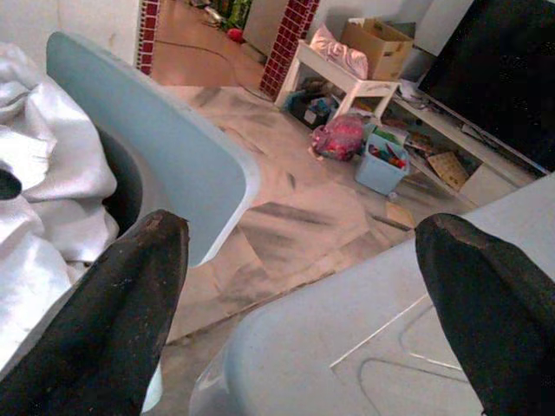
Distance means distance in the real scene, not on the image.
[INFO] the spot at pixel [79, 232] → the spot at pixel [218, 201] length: 0.14 metres
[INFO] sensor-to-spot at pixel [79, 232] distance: 0.26 metres
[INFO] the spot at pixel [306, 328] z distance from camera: 0.12 metres
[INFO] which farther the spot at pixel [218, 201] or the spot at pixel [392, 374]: the spot at pixel [218, 201]
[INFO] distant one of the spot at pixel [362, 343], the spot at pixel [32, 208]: the spot at pixel [32, 208]
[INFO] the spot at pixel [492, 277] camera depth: 0.07 metres
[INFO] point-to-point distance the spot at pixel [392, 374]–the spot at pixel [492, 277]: 0.07 metres
